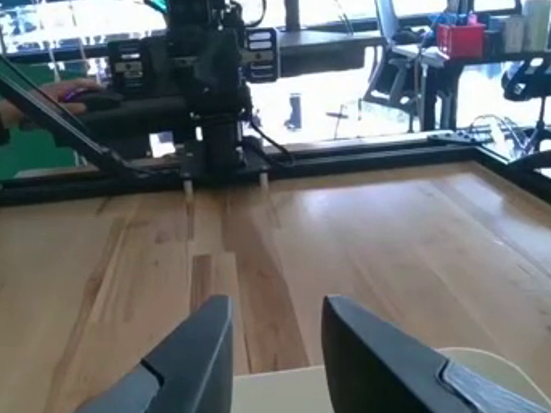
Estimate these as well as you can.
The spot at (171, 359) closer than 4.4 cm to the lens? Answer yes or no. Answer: No
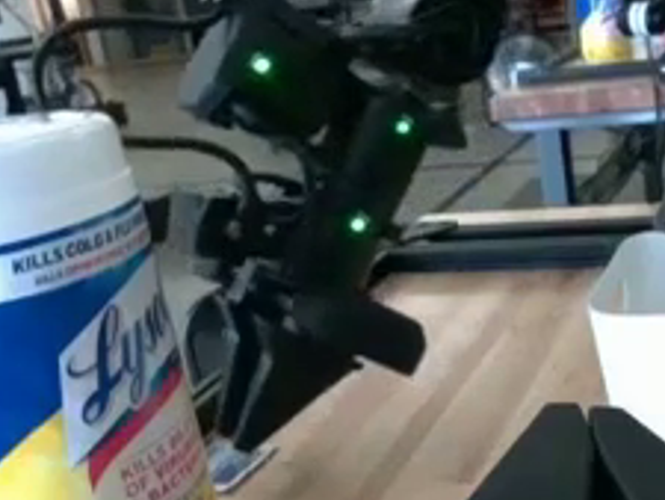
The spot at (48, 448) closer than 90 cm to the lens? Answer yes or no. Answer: Yes
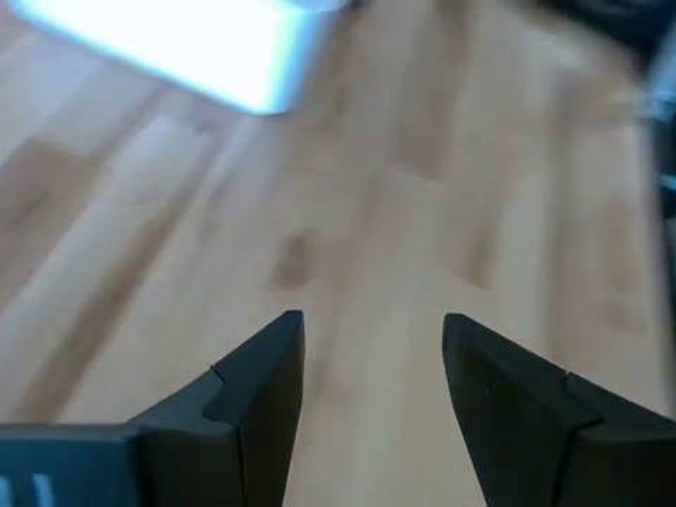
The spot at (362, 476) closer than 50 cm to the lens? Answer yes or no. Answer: Yes
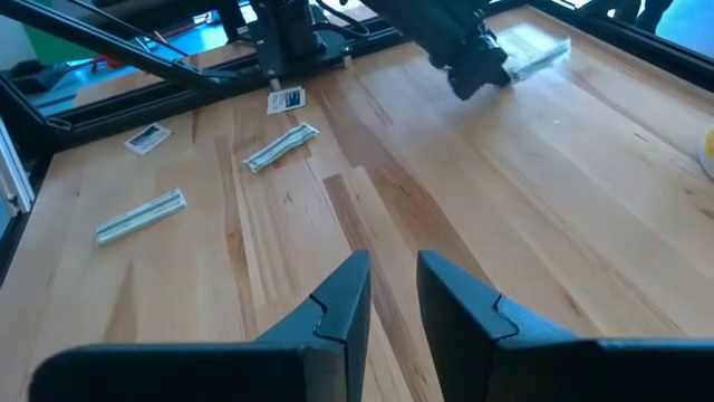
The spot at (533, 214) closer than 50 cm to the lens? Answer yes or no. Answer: Yes
